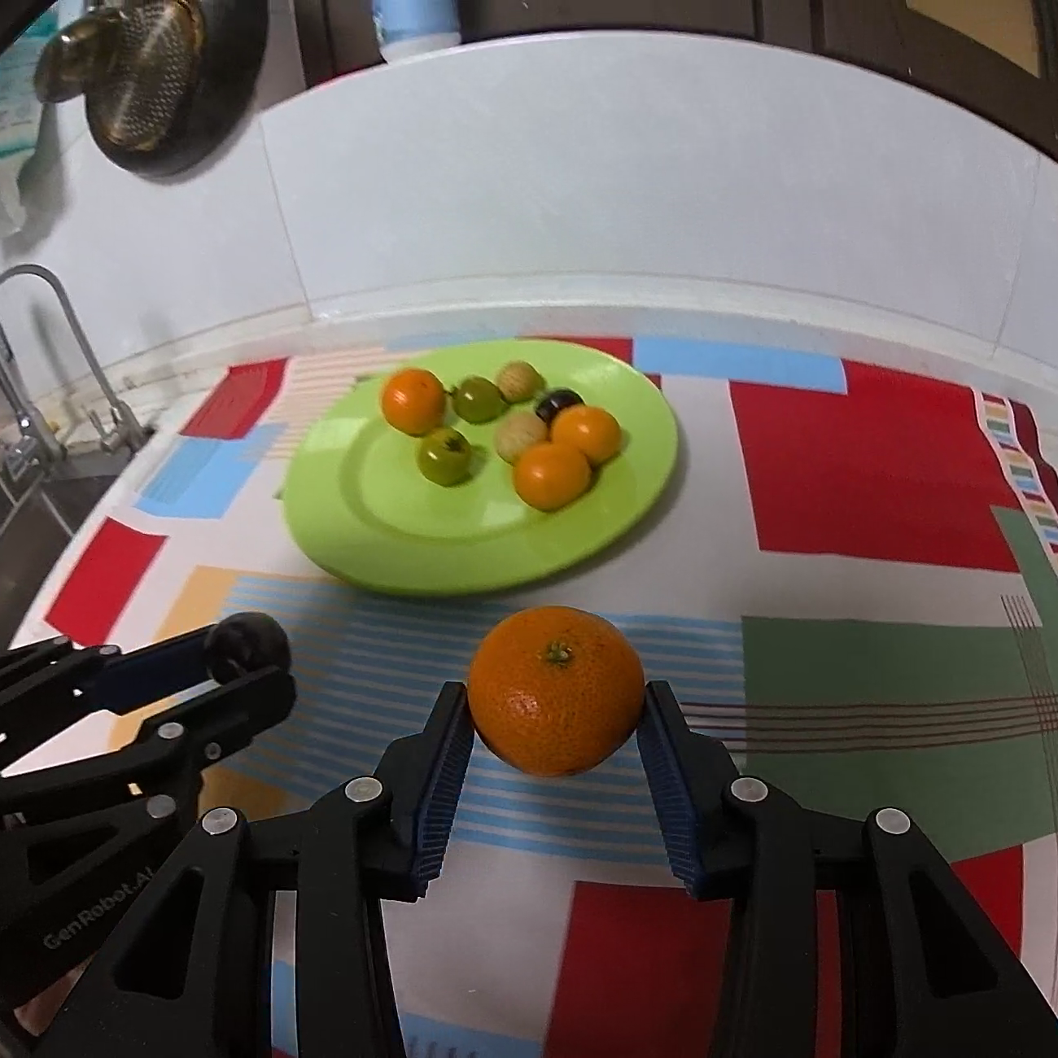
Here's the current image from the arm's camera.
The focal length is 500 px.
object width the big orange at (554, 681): 40 millimeters
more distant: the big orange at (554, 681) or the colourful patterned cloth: The colourful patterned cloth
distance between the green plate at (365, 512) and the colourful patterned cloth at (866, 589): 250 millimeters
